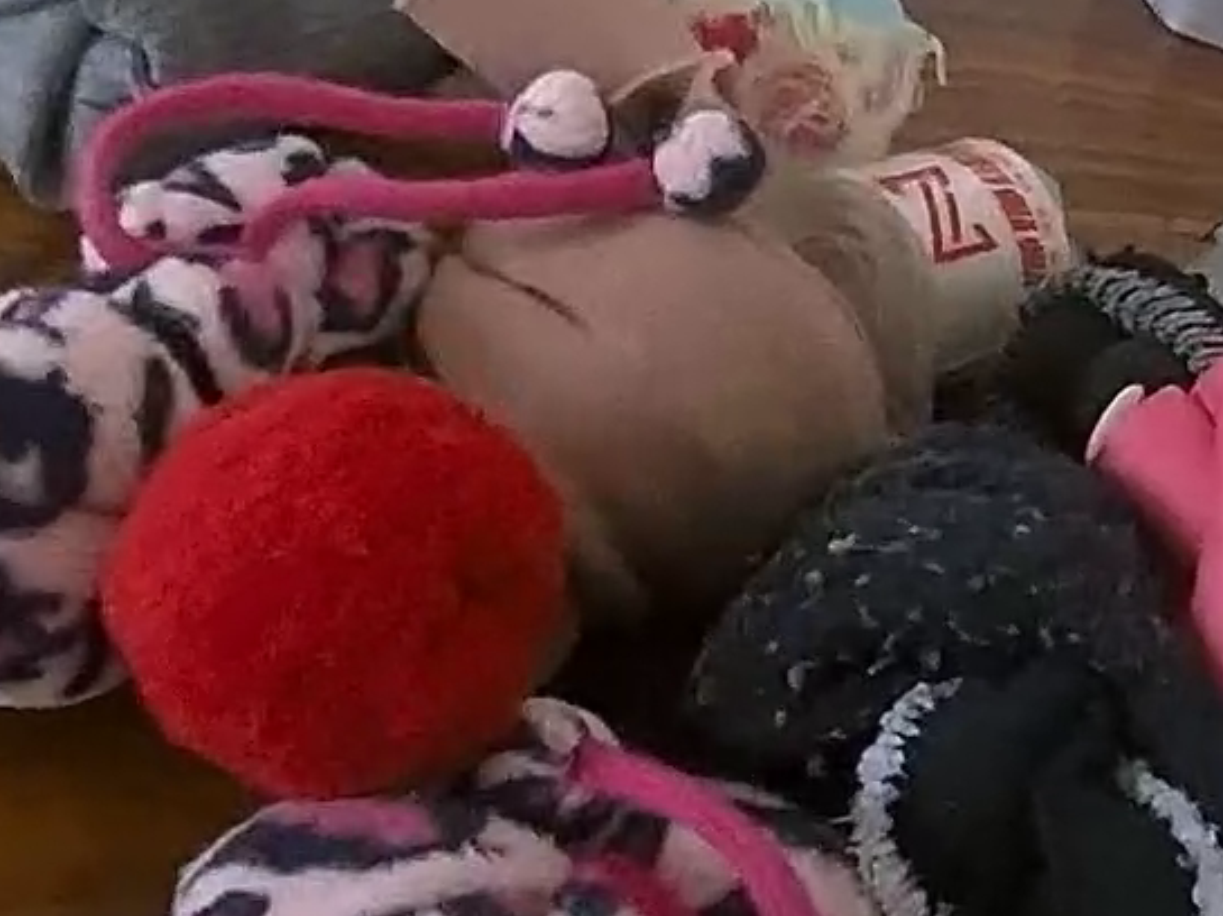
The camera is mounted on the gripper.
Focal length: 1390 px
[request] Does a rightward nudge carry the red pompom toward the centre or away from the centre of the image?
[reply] toward the centre
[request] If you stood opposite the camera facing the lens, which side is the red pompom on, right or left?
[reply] right
